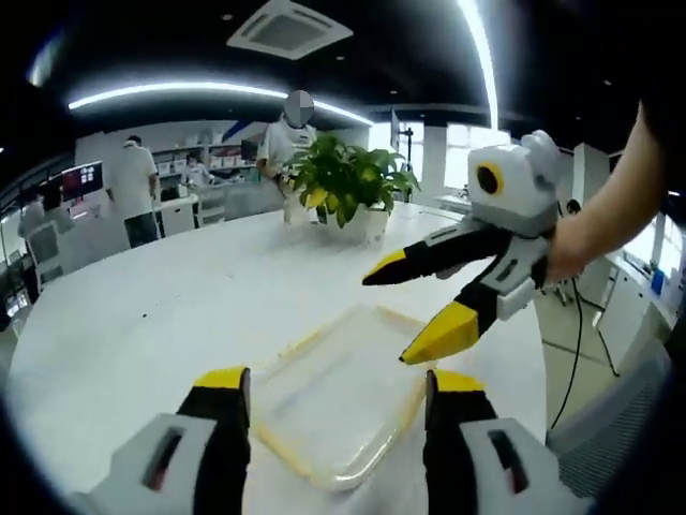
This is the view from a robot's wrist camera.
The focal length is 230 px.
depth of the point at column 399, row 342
Estimated at 29.2 cm.
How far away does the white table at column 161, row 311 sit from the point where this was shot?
31.2 cm, roughly.
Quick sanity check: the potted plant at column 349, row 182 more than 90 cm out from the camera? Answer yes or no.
No
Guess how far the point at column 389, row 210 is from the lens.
The point at column 389, row 210 sits about 66.1 cm away.
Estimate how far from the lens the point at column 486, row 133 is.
377.8 cm from the camera.
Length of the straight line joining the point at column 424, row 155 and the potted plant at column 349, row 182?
approx 548.1 cm
